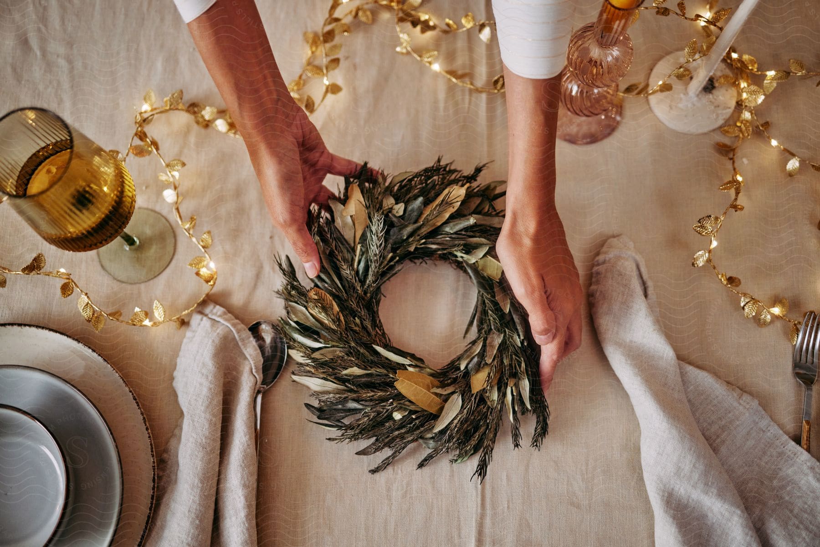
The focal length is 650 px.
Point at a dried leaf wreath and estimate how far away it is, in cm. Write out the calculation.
Pixel: (361, 337)
Endpoints: (366, 167), (481, 480)
Span in pixels = sqrt((481 - 366)^2 + (480 - 167)^2) = 333 px
Physical span ≈ 31.1 cm
Distance from the camera = focal length * physical span / span in pixels = 650 * 31.1 / 333 = 60.7 cm
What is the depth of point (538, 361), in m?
0.616
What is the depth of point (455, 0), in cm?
74.5
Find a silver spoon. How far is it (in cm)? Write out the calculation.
Pixel: (269, 363)
Endpoints: (258, 457), (270, 322)
Span in pixels = sqrt((270 - 258)^2 + (457 - 322)^2) = 136 px
Physical span ≈ 13.3 cm
Distance from the camera = focal length * physical span / span in pixels = 650 * 13.3 / 136 = 63.6 cm
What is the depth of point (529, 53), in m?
0.497
